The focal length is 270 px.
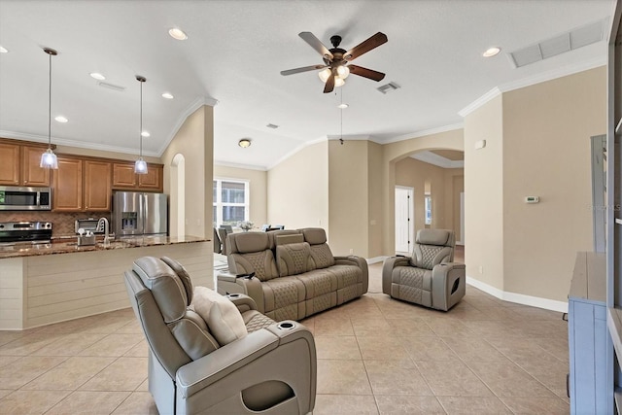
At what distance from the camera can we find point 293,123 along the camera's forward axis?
5.57 meters

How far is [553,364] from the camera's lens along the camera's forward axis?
229cm

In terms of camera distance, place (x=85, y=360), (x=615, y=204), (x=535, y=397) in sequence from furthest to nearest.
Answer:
(x=85, y=360), (x=535, y=397), (x=615, y=204)

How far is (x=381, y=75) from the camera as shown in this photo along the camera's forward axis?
276 centimetres

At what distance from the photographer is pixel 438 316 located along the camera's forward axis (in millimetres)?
3359

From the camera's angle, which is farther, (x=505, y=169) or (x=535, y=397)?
(x=505, y=169)

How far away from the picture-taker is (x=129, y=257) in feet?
11.9

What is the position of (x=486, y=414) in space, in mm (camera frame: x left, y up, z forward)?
(-1141, -1347, 1752)

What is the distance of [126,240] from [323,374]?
3433 millimetres

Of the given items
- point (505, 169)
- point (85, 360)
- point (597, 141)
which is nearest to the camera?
point (85, 360)

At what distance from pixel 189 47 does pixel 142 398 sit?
3.20 metres

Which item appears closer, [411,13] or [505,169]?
[411,13]

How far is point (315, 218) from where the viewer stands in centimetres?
674

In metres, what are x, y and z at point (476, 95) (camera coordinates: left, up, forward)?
(-2.54, 1.72, 4.13)

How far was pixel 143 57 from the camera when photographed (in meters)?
3.08

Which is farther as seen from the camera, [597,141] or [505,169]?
[505,169]

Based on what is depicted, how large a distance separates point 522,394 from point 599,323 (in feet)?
2.95

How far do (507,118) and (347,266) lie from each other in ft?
10.3

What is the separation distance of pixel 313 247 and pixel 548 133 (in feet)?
11.5

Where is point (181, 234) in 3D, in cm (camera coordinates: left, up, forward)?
(259, -54, 537)

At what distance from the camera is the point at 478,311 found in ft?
11.4

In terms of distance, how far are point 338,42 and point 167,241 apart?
3289mm

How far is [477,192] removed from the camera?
14.5 ft
